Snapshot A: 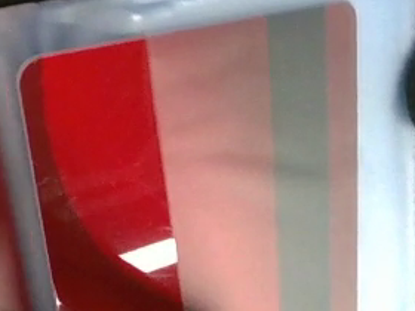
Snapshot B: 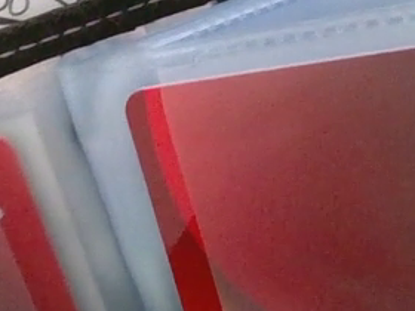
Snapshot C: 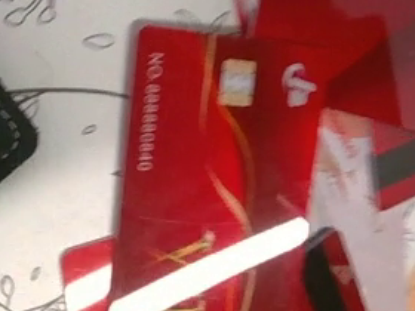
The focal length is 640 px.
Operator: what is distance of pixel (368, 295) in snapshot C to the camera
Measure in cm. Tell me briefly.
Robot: Maybe 19.9 cm.
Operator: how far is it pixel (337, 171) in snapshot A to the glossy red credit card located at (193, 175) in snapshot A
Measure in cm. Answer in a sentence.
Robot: It comes to 2.8 cm.
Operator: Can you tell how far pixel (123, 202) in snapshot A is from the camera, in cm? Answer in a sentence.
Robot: It's 8.7 cm away.
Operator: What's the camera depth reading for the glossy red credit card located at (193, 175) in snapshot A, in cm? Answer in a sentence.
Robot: That's 9.2 cm.
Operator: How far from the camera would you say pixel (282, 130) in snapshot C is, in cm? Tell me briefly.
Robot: 16.7 cm.
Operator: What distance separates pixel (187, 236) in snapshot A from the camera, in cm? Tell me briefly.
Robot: Approximately 9.4 cm.
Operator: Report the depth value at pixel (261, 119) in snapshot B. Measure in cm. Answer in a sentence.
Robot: The depth is 7.9 cm.
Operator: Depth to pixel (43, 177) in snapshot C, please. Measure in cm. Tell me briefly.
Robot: Roughly 13.8 cm from the viewpoint.
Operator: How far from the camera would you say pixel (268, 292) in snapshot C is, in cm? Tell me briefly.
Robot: Depth: 17.5 cm.
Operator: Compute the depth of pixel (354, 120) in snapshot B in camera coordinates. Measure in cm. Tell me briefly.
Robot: About 8.2 cm.
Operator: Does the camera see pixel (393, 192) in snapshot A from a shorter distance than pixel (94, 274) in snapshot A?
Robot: Nope.
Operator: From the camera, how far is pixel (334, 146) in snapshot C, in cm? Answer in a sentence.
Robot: That's 18.1 cm.
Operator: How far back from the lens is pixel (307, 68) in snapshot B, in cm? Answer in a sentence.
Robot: Its depth is about 7.8 cm.
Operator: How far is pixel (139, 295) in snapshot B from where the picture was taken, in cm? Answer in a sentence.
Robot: The camera is 8.8 cm from pixel (139, 295) in snapshot B.
